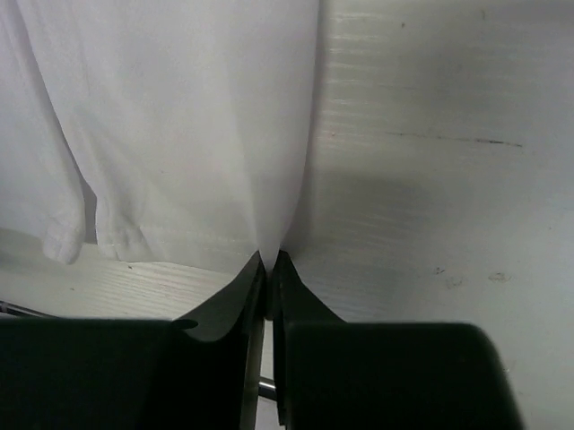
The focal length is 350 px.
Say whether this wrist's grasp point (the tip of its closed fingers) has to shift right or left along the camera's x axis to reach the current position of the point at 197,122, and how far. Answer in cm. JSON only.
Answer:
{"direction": "left", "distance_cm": 2.6}

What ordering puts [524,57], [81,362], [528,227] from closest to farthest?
1. [81,362]
2. [524,57]
3. [528,227]

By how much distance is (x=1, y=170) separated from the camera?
0.169 metres

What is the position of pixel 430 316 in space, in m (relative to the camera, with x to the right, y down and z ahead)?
(0.059, 0.039, 0.143)

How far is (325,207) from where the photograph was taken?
0.422ft

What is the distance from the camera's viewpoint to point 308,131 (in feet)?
0.375

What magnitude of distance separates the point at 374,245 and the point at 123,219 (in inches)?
4.47

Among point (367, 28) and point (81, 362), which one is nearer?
point (81, 362)

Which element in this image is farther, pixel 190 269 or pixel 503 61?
pixel 190 269

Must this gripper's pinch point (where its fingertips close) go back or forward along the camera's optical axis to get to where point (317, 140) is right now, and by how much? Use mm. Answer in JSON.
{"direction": "back", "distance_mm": 34}

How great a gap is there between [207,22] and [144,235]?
0.100 meters

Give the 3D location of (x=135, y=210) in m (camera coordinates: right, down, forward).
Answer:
(-0.068, -0.004, 0.158)

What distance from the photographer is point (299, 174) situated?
0.405 ft

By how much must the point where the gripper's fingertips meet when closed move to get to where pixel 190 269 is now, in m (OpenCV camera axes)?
(-0.041, 0.007, 0.021)

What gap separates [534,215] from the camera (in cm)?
10.8

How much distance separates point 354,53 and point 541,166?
63 mm

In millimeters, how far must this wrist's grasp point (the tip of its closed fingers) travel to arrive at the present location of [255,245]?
10

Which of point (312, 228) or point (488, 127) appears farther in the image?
point (312, 228)

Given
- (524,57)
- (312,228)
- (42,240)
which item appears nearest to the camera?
(524,57)

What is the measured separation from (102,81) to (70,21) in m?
0.020

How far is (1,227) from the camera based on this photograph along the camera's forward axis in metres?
0.198

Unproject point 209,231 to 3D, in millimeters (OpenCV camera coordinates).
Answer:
(-34, 5, 152)

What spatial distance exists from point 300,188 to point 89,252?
0.129 m

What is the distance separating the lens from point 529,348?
0.137 m

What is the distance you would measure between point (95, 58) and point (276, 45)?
0.221 ft

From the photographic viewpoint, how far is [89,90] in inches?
5.07

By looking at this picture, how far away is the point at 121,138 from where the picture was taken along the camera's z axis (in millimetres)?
136
